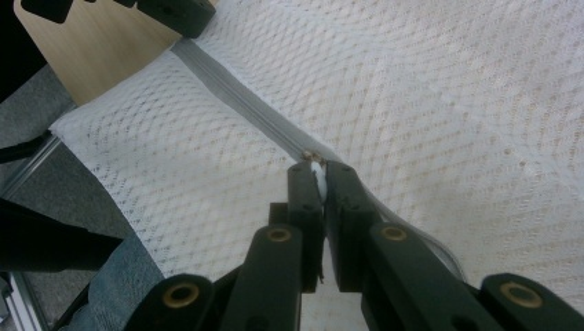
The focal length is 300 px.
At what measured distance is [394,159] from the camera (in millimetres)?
145

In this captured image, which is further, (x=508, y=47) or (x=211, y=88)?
(x=211, y=88)

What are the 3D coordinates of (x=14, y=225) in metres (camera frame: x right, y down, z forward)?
(-0.254, 0.055, 0.273)

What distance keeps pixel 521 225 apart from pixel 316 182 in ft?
0.317

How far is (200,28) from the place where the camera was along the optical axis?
187 millimetres

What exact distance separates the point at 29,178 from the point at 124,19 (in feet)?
3.854

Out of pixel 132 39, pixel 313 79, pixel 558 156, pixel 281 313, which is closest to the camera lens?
pixel 281 313

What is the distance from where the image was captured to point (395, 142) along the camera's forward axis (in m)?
0.146

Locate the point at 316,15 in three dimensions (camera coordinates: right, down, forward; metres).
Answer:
(0.014, -0.086, 0.173)

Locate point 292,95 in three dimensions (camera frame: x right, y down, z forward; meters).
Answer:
(0.001, -0.039, 0.167)

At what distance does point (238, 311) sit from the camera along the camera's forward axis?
0.049 m

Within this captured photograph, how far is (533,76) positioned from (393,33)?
0.221 ft

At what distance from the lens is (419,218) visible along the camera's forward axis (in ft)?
0.452

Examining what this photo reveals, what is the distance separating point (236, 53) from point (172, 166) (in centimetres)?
7.8

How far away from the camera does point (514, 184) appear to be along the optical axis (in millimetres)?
128

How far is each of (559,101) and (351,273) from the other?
0.129 meters

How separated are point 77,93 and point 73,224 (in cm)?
95.6

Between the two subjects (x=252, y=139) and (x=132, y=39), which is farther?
(x=132, y=39)

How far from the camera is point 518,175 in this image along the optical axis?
0.421 feet

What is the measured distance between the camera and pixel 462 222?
132mm

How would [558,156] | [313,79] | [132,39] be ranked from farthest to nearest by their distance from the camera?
[132,39], [313,79], [558,156]

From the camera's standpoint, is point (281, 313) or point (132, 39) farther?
point (132, 39)

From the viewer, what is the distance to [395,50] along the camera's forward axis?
15.5 cm
